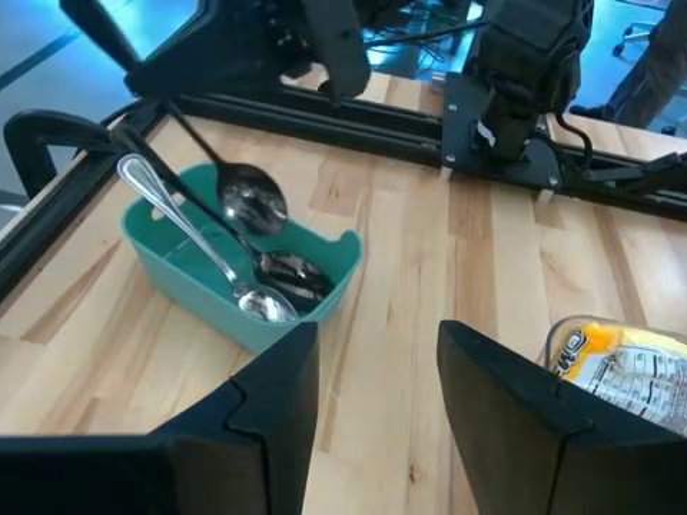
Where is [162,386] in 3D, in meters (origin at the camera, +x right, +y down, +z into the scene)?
(-0.117, 0.084, 0.298)

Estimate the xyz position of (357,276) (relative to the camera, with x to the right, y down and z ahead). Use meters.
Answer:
(0.011, 0.016, 0.382)

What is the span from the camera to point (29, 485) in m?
0.035

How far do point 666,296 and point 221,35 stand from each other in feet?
1.371

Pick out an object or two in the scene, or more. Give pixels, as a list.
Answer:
- black-handled spoon [252, 200]
- teal utensil holder [191, 279]

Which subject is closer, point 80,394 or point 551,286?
point 80,394

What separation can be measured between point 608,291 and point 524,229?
92 mm

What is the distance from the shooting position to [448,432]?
0.989 feet

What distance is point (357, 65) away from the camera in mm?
199

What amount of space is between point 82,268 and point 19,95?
6.866 feet

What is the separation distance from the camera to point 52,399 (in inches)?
11.14

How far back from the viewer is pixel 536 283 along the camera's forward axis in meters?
0.400

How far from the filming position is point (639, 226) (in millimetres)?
471

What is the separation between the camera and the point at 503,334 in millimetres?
361

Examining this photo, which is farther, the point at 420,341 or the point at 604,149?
the point at 604,149

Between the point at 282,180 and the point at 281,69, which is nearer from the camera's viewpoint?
the point at 281,69

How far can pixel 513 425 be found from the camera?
70 mm

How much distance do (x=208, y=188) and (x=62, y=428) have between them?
0.192 meters
